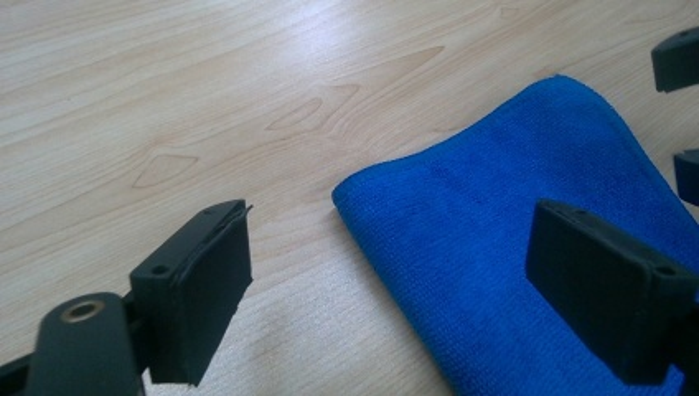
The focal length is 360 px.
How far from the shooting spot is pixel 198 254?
0.071 meters

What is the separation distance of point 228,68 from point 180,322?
0.177 meters

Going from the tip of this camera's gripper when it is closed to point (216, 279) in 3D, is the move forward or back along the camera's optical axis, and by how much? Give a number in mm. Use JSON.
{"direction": "back", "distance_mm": 36}

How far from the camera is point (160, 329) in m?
0.066

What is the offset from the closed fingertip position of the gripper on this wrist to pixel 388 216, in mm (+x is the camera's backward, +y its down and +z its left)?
(-34, 0, -6)

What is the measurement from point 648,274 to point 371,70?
0.613 ft

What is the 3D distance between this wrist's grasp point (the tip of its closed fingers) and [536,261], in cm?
4.5

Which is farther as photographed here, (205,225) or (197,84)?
(197,84)

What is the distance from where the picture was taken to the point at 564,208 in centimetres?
8.7

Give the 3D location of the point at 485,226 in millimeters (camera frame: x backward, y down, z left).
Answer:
(-163, 13, -62)

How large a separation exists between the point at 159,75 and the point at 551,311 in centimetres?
22.6

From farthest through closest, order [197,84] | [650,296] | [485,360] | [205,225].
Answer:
[197,84] > [485,360] > [205,225] > [650,296]

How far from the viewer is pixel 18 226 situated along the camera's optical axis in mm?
150

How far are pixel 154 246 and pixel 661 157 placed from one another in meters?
0.277

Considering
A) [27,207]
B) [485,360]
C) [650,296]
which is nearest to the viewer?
[650,296]

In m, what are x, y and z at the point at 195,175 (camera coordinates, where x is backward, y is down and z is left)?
(-0.171, -0.011, 0.074)

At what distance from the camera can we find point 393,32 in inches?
9.44

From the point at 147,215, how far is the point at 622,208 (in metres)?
0.221

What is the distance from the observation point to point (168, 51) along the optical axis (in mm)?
209

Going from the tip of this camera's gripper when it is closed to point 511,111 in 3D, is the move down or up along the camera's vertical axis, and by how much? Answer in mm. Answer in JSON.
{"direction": "up", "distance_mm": 52}

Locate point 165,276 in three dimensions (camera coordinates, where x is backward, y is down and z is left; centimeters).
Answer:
(-6.3, 1.4, 3.3)

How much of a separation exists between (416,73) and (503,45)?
2.94 inches

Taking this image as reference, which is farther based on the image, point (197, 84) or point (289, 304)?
point (197, 84)

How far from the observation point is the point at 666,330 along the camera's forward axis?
0.207 feet

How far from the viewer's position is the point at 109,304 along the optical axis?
62mm

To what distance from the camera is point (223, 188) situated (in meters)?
0.169
